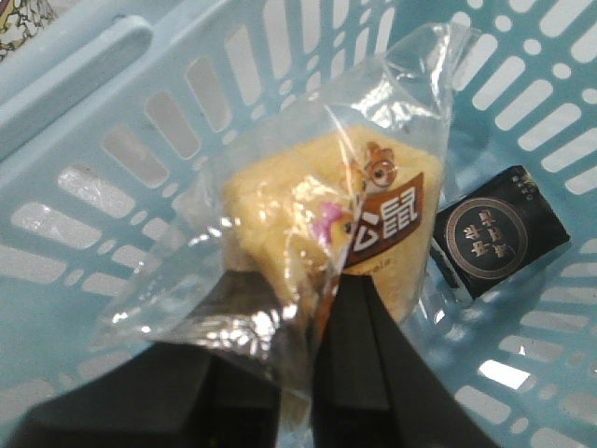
Could you tell me how far apart the surface at <143, 416> and the surface at <278, 89> really are, in metres?

0.184

In this photo, does the surface at <278, 89> lie less than 0.1 metres from the point the shot was taken from?

no

Would you say the surface at <146, 179> or the surface at <195, 309> is farther from the camera?

surface at <146, 179>

Please determine how far apart the surface at <146, 179> and the surface at <200, 201> are. (in metres)

0.045

Would the surface at <381, 243> be farther from the viewpoint than the surface at <200, 201>?

no

